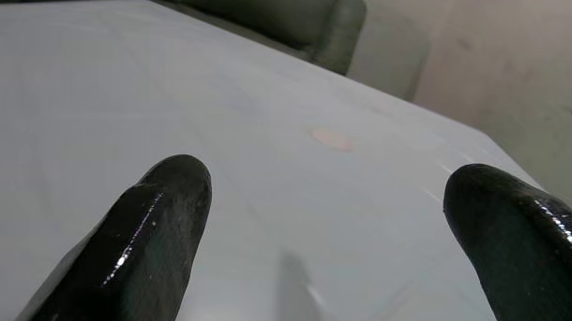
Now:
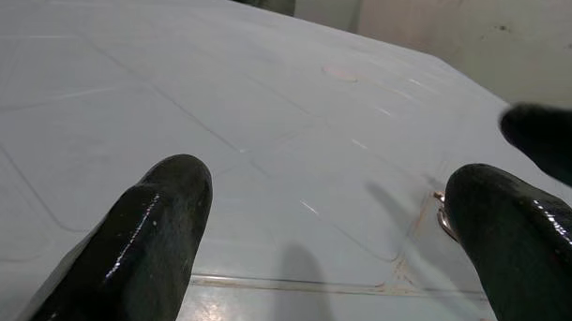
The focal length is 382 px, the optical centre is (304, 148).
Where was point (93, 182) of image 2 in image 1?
out of view
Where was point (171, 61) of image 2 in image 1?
[121, 97]
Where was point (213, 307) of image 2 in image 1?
out of view
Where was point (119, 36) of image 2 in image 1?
[84, 64]
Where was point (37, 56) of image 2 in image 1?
out of view
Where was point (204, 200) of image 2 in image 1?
on the gripper
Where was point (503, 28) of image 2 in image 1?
out of view
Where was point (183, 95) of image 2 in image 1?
[90, 139]
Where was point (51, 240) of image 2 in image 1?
out of view
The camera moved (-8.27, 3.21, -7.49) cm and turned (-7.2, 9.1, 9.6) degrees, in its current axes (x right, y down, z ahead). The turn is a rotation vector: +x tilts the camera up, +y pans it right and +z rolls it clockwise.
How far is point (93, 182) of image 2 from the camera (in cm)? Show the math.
Same point in image 1: out of view, so can't triangulate
Depth ≈ 17.7 cm
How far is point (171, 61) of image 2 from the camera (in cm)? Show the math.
Same point in image 1: (121, 97)
Lens distortion: small
Corrected for the turn = (121, 97) rotated by (7.2, -9.1, -9.6) degrees = (23, 80)
Parallax in x = 23 - 171 = -148 px
Pixels from centre = 23 - 304 = -281 px
Depth = (focal length · move right - pixels from centre · move ahead) / parallax = (382 · (-8.27) - (-281) · (-7.49)) / (-148) = (-3159.14 - 2104.69) / (-148) = -5263.83 / (-148) = 35.6 cm
